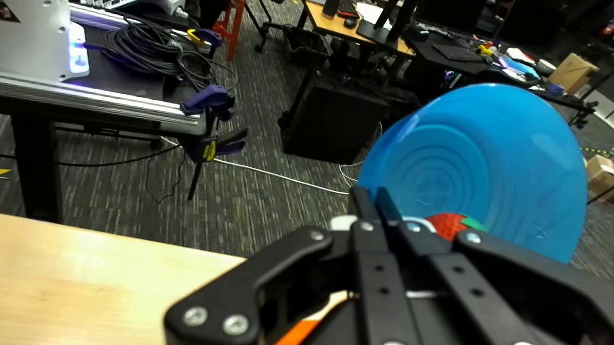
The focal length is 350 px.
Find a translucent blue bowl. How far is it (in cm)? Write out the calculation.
Location: (478, 158)
Edges: (467, 214), (505, 85)
Size in pixels = sqrt((505 - 467)^2 + (214 - 85)^2) = 134 px
Real size: about 7.2 cm
Distance from the camera = focal length * real size / size in pixels = 350 * 7.2 / 134 = 18.8 cm
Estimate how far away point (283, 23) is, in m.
3.412
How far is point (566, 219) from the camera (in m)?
0.179
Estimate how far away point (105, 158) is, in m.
1.564
